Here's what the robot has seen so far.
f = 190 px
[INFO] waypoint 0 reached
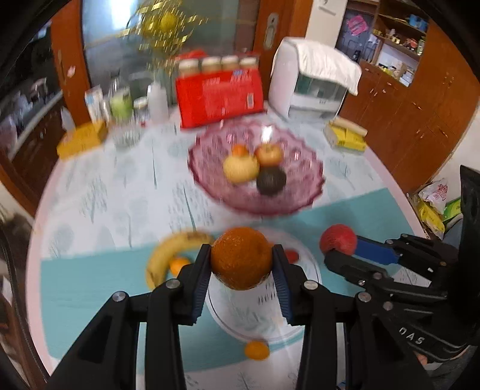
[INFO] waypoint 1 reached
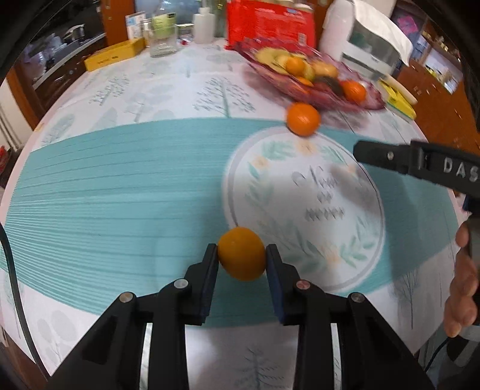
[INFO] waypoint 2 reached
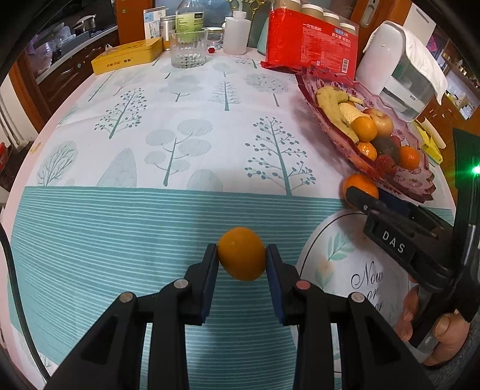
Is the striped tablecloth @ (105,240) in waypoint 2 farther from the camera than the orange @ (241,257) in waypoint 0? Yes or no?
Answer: yes
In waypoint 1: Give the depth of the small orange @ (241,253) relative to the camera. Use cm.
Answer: 10.9 centimetres
